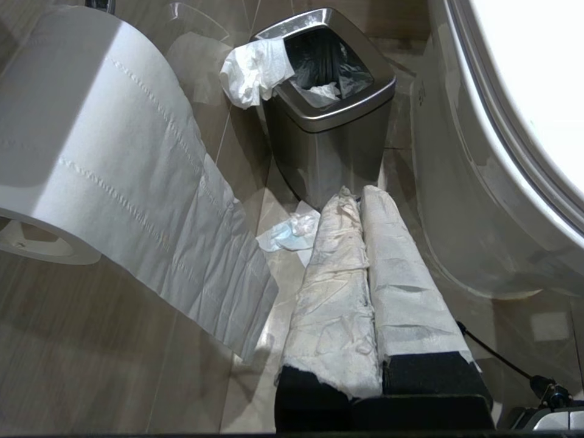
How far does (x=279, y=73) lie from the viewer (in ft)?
1.946

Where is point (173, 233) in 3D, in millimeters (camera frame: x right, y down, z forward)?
(-64, 8, 222)

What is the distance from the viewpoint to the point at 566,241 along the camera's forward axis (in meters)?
0.324

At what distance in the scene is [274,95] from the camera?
627 mm

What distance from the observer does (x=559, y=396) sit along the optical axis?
0.454 metres

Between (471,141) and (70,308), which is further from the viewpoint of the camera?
(471,141)

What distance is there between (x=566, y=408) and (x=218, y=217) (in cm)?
45.1

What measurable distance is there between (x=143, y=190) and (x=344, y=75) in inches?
23.96

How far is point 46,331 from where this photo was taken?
0.911 feet

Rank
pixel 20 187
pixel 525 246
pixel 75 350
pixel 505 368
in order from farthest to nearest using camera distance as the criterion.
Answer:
1. pixel 505 368
2. pixel 525 246
3. pixel 75 350
4. pixel 20 187

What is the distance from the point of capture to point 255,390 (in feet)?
2.211

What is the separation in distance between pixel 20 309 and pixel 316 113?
445 millimetres

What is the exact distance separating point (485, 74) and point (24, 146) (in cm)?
40.3

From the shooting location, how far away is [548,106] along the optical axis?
340mm

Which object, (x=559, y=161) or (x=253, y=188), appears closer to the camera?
(x=559, y=161)

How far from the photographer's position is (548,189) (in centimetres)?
32.7

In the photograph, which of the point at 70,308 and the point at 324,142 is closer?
the point at 70,308

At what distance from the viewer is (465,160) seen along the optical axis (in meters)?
0.466

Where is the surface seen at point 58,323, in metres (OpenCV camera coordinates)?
(-0.163, 0.073, 0.287)

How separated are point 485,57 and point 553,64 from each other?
65mm

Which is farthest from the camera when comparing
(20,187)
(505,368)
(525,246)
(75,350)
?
(505,368)

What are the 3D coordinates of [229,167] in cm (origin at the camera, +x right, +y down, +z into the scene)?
(-9.2, -7.7, 60.8)

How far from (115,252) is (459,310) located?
0.628 meters
